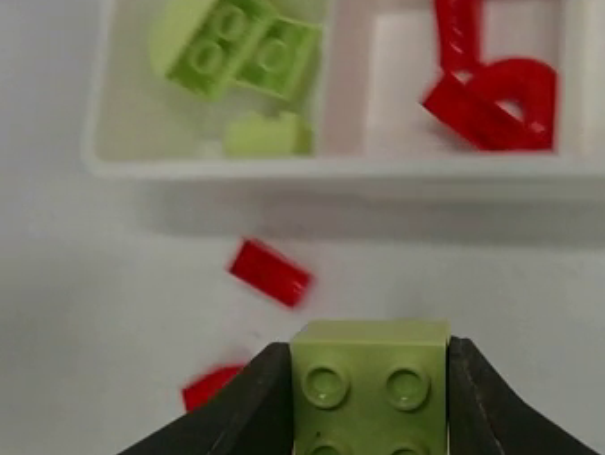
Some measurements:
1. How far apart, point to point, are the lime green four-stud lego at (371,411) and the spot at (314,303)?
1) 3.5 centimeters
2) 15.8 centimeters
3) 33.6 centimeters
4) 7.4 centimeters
2
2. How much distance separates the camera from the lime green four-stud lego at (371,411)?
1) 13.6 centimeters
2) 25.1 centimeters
1
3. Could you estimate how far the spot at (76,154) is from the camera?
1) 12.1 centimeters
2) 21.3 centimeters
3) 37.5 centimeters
3
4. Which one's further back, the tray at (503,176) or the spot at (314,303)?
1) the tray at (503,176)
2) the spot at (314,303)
2
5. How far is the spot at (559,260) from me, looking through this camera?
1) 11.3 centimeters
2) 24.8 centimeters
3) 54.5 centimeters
2
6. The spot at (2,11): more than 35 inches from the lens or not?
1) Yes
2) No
2
